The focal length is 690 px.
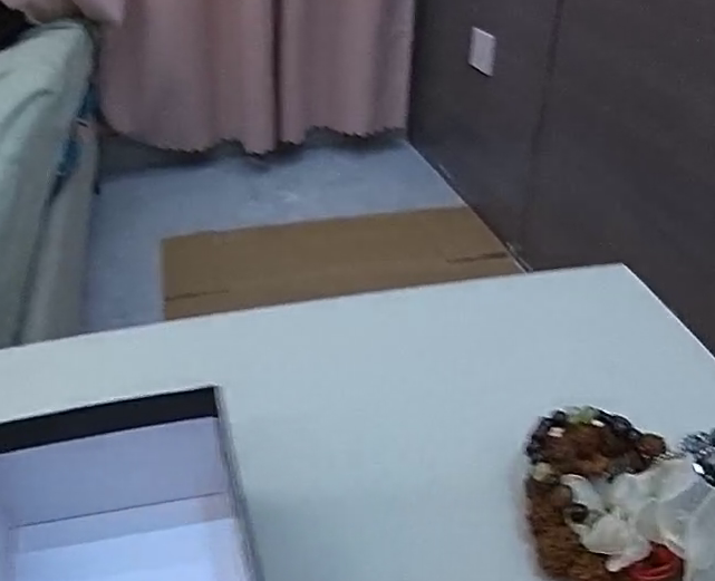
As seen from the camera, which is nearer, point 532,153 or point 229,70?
point 532,153

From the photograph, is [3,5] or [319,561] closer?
[319,561]

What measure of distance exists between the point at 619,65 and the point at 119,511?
0.95m

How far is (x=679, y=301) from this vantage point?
877 mm

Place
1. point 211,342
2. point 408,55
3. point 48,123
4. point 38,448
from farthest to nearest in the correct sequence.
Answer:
point 408,55
point 48,123
point 211,342
point 38,448

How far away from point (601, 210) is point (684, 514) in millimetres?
898

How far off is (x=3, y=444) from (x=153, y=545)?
0.241 ft

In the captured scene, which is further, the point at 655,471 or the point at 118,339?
the point at 118,339

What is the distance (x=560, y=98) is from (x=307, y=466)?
3.298 ft

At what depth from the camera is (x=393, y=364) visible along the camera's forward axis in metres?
0.36

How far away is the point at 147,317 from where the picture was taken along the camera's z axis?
1184 millimetres

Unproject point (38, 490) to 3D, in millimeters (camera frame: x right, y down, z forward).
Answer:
(-132, 75, 250)

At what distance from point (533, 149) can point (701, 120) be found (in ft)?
1.50

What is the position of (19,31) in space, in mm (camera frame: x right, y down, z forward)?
(-699, -573, 1245)

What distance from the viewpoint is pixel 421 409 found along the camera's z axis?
0.33 meters

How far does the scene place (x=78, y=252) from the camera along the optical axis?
107.9cm

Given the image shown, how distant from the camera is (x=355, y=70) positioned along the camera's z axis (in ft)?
5.50

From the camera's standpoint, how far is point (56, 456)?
0.24 metres

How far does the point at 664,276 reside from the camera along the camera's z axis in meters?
0.91

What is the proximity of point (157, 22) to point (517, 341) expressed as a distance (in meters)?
1.42

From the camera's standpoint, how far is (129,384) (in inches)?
13.55

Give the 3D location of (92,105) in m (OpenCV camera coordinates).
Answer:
(-0.592, -0.438, 1.435)

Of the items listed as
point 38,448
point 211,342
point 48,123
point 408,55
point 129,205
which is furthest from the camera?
point 408,55
